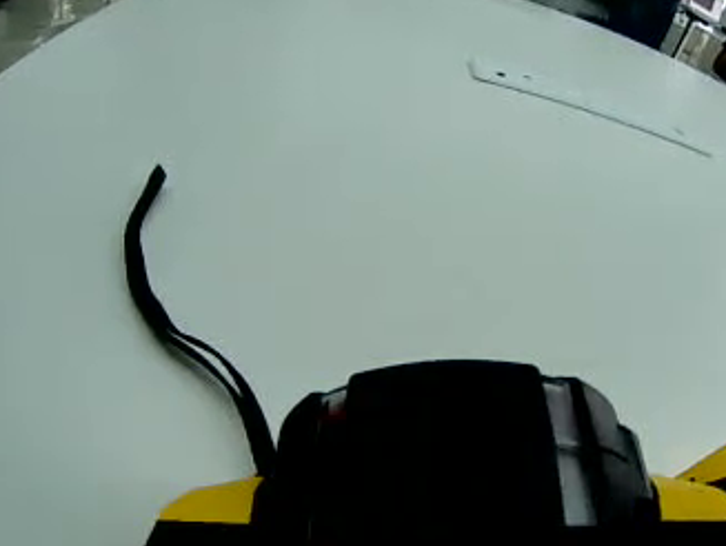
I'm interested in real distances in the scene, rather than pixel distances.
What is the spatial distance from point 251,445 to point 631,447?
0.108 metres

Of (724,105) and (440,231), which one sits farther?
(724,105)

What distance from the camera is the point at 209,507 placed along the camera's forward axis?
9.1 centimetres

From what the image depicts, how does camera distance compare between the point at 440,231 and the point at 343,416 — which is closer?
the point at 343,416

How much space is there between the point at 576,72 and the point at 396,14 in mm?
240

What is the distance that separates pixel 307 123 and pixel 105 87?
17.3 cm

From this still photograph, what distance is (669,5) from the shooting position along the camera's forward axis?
78.55 inches

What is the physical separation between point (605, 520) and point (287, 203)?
0.673ft

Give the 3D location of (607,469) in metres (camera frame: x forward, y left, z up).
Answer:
(0.071, -0.042, -0.036)

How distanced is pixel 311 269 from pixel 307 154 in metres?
0.093

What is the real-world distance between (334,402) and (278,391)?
77 mm

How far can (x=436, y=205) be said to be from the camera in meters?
0.254

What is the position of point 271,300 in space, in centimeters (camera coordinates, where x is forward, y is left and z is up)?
(19.3, 3.8, -1.1)

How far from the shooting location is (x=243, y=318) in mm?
185

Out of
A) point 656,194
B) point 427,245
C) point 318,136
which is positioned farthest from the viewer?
point 656,194

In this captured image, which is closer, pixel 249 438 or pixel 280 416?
pixel 249 438

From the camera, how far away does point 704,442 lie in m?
0.162

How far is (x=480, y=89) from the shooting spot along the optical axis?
39.1 centimetres

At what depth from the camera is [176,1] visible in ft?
1.560

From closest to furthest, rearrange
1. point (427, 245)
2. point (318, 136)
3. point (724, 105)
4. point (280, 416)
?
point (280, 416) → point (427, 245) → point (318, 136) → point (724, 105)

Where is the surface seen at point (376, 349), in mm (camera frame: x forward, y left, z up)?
(184, -5, -30)

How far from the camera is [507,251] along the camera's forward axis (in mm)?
235

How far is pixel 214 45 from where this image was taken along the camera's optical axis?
37.6 cm
